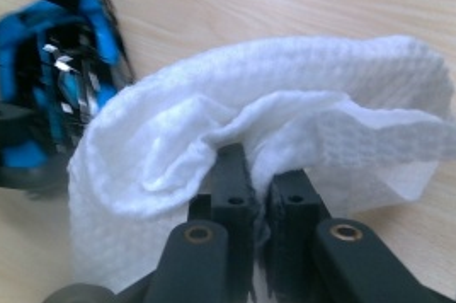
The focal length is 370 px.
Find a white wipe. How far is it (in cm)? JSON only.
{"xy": [330, 106], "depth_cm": 8.9}
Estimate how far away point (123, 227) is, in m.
0.098
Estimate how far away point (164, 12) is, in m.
0.225
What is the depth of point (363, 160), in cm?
9.2
